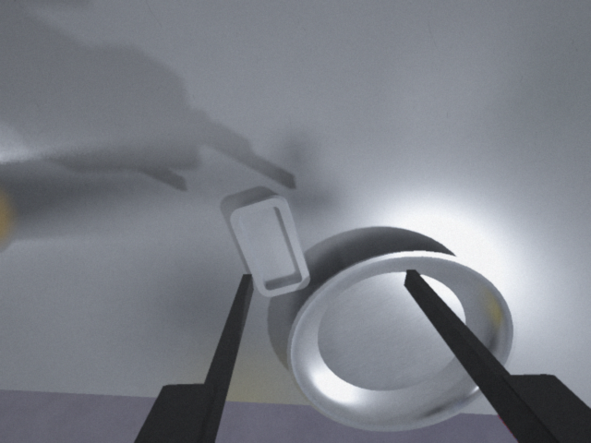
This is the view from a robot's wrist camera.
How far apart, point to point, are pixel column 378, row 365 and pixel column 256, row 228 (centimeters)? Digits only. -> 19.0
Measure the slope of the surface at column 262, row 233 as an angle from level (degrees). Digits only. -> 0
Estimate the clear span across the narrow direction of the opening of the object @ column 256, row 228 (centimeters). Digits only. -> 3.4
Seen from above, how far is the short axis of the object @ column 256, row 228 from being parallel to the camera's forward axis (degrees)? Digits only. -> 73
